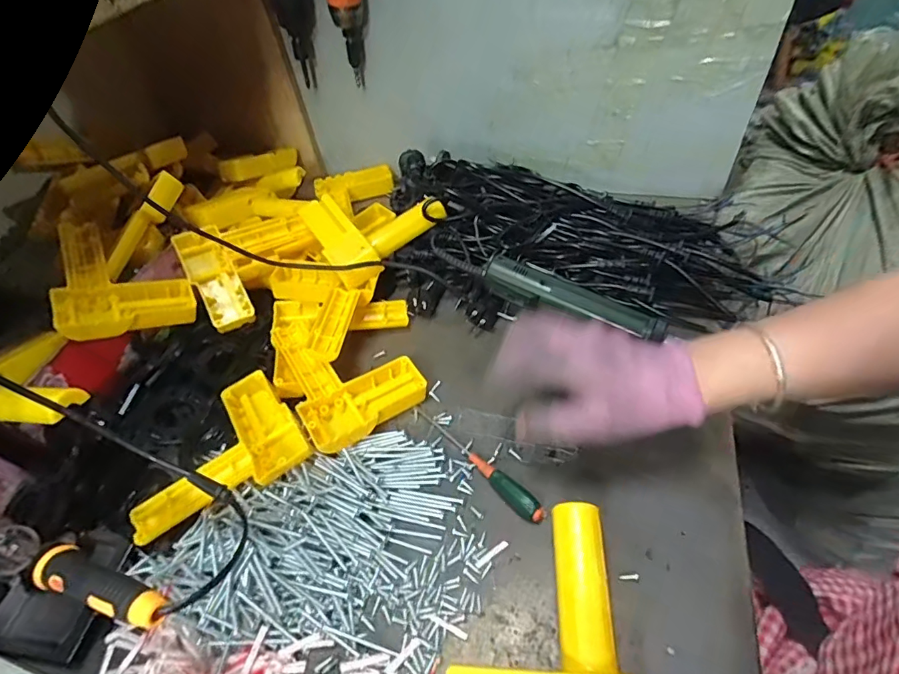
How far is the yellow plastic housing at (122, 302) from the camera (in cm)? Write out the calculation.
Edge pixels: (49, 299), (196, 299)
Real size across the view ≈ 15.2 cm
Apparent size = 196 - 49 = 147 px
Focal length ≈ 470 px
Distance from the camera = focal length × real size / apparent size = 470 × 15.2 / 147 = 48.6 cm
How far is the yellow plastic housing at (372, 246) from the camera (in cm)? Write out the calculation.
Edge pixels: (298, 215), (446, 215)
Real size across the view ≈ 17.2 cm
Apparent size = 446 - 298 = 148 px
Distance from the camera = focal length × real size / apparent size = 470 × 17.2 / 148 = 54.6 cm
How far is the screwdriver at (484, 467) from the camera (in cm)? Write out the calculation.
Edge pixels: (416, 410), (543, 520)
Real size across the view ≈ 14.4 cm
Apparent size = √((543 - 416)² + (520 - 410)²) = 168 px
Distance from the camera = focal length × real size / apparent size = 470 × 14.4 / 168 = 40.3 cm
